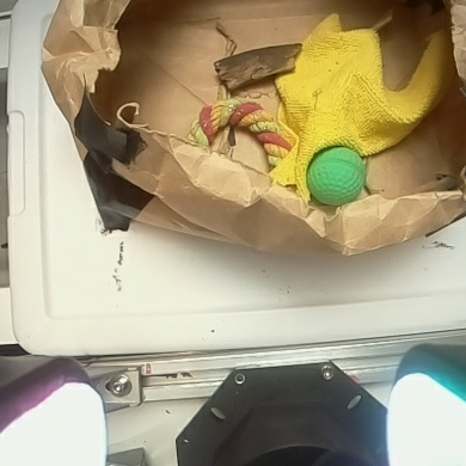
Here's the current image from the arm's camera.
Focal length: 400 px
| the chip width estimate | 21 mm. |
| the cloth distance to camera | 251 mm. |
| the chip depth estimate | 275 mm. |
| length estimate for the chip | 63 mm. |
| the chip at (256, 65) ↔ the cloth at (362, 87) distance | 76 mm. |
